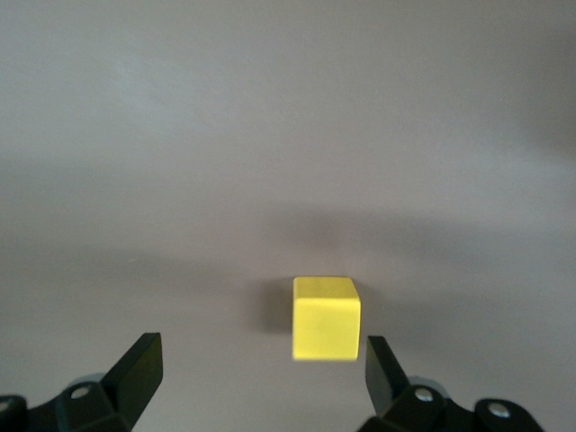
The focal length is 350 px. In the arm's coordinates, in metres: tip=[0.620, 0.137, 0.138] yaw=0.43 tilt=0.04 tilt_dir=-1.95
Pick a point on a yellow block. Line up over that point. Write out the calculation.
Yellow block: at (326, 317)
Going straight down, the gripper lands at: (280, 263)
Offset right in the picture ≈ 0.034 m
Offset up in the picture ≈ -0.028 m
Picture right, in the arm's axes = (cos(yaw), sin(yaw)) = (cos(0.43), sin(0.43)) = (0.909, 0.417)
Picture up, in the arm's axes = (-sin(yaw), cos(yaw)) = (-0.417, 0.909)
Move = offset right × picture right + offset up × picture up = 0.034 × (0.909, 0.417) + (-0.028) × (-0.417, 0.909) = (0.043, -0.011) m
New position = tip + move = (0.620, 0.137) + (0.043, -0.011) = (0.663, 0.126) m
Length of the move = √(0.043² + (-0.011)²) = 0.044 m
Lined up to begin with (within 0.02 m)? 0.044 ≥ 0.02, so no
